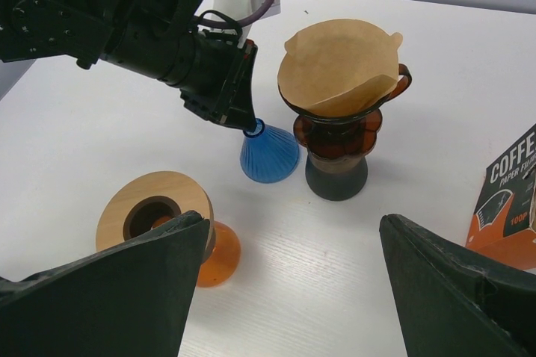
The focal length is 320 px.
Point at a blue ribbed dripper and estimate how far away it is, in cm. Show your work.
Pixel: (268, 157)
Edge pixels: (243, 143), (295, 167)
Size in the image = √((295 - 243)² + (167 - 143)²) = 57 px
Physical size ≈ 8.5 cm
Depth = focal length × physical size / size in the image = 320 × 8.5 / 57 = 47.7 cm
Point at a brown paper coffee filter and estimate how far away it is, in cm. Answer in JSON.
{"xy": [336, 63], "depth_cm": 32.1}
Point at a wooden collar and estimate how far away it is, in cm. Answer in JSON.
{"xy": [155, 213], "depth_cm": 34.0}
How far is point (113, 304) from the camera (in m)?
0.074
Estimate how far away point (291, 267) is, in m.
0.428
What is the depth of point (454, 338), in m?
0.082
